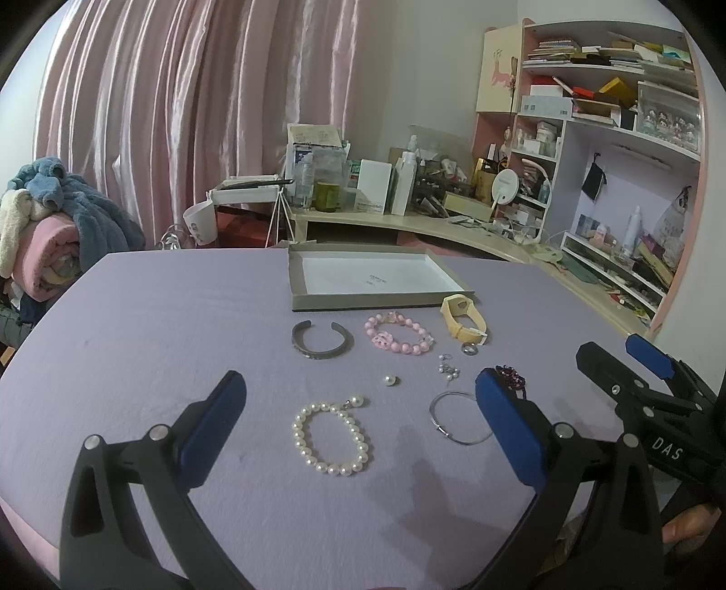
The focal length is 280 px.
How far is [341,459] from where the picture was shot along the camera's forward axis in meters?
0.20

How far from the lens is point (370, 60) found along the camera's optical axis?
91.9cm

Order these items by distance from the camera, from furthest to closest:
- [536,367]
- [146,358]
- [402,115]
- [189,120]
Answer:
[402,115]
[189,120]
[536,367]
[146,358]

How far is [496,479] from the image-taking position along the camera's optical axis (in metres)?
0.19

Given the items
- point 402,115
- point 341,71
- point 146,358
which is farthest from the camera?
point 402,115

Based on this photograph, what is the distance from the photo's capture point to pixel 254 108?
2.829ft

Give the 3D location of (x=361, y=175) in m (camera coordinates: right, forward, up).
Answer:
(-0.003, 0.913, 0.422)

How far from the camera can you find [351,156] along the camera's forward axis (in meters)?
1.16

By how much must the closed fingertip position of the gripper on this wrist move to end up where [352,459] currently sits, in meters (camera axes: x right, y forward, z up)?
(-0.008, 0.075, -0.102)

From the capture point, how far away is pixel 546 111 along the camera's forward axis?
30.74 inches

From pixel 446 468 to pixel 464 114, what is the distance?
5.016 feet

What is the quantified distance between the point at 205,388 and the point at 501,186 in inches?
50.39

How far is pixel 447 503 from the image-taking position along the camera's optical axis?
6.78 inches

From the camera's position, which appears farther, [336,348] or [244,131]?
[244,131]

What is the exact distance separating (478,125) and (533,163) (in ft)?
1.75

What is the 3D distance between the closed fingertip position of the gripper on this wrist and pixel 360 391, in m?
0.16

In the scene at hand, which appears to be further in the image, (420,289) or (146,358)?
(420,289)

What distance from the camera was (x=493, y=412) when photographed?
92 millimetres

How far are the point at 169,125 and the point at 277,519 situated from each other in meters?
1.25

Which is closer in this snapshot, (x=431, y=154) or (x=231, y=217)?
(x=231, y=217)

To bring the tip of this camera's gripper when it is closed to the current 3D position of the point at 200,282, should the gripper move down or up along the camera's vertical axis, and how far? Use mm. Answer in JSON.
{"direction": "up", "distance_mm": 58}

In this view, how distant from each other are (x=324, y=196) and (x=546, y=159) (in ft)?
2.96

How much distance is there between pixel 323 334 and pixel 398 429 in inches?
6.08

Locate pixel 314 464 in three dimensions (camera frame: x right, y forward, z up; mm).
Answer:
(-39, 195, -137)

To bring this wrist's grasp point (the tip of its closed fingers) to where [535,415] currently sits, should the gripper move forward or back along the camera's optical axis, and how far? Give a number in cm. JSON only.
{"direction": "back", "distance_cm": 5.7}

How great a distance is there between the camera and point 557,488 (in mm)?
44

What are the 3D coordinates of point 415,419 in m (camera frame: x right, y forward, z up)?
(0.052, 0.250, -0.119)
